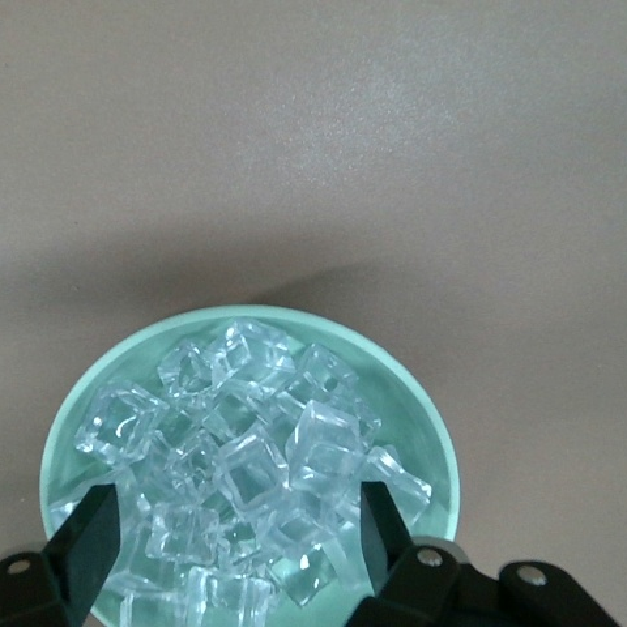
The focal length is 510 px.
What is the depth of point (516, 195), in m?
0.188
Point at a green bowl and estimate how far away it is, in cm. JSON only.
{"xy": [413, 423], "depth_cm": 17.0}
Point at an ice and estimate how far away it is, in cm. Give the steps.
Position in the image: (122, 417)
Endpoints: (102, 460), (139, 387)
Span in the image = √((139 − 102)² + (460 − 387)²) = 82 px
Physical span ≈ 2.9 cm
Distance = focal length × physical span / span in the image = 510 × 2.9 / 82 = 18.0 cm
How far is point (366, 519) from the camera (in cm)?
14.0
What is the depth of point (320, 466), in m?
0.177
